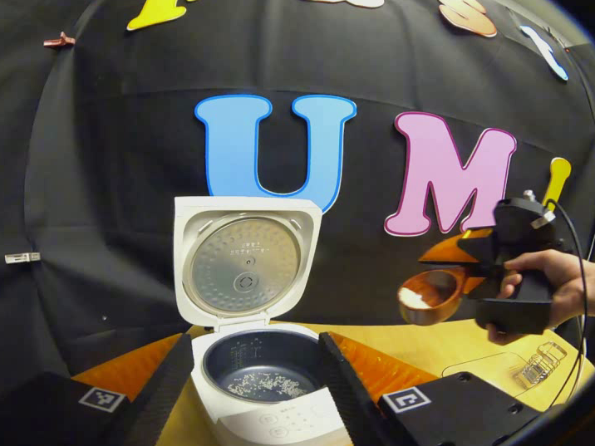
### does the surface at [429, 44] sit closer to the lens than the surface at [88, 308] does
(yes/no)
Yes

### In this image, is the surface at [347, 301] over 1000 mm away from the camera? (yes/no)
No

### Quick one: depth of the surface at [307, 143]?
529 mm

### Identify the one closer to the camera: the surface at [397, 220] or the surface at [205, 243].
The surface at [205, 243]

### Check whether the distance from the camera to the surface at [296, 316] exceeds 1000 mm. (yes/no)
No

